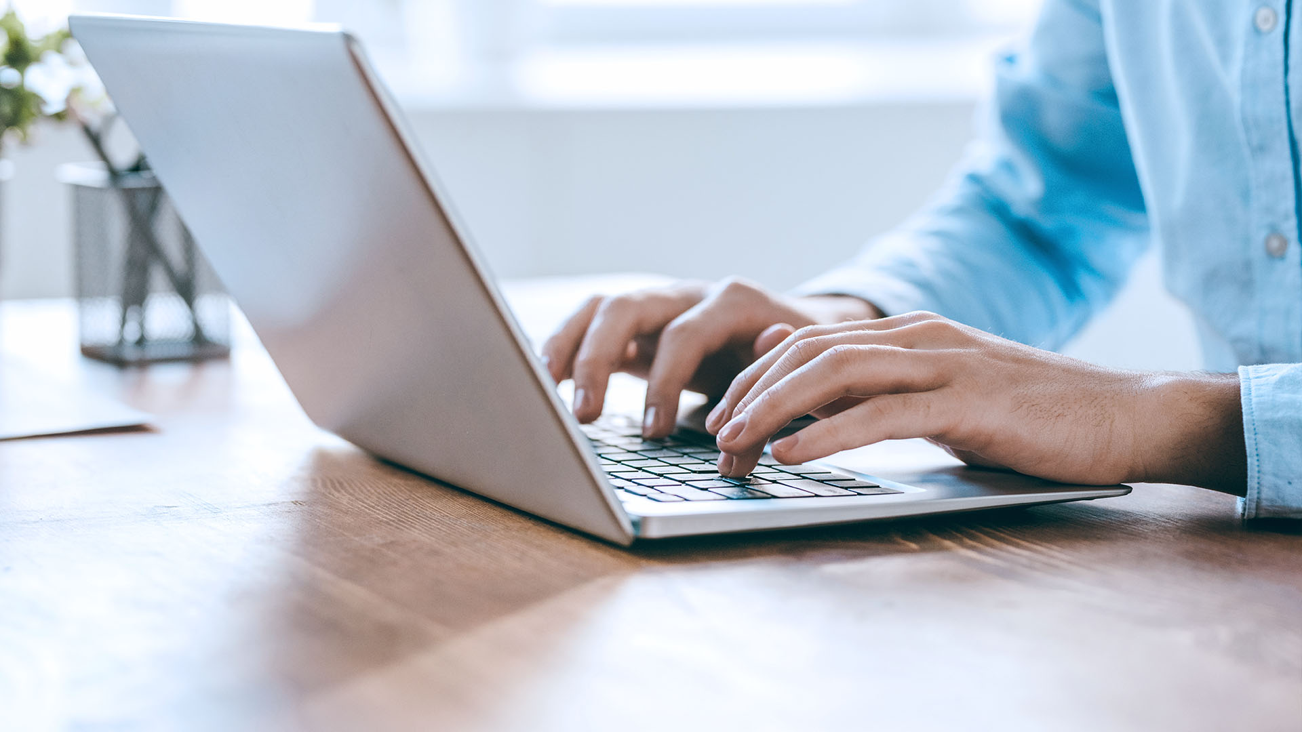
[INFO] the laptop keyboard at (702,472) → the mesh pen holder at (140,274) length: 20.8 inches
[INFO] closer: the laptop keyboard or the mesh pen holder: the laptop keyboard
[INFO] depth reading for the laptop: 27.5 inches
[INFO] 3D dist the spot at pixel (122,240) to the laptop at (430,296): 21.1 inches
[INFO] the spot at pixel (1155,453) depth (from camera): 30.7 inches
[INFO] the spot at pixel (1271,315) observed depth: 40.6 inches
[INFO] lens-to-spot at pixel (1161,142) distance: 43.0 inches
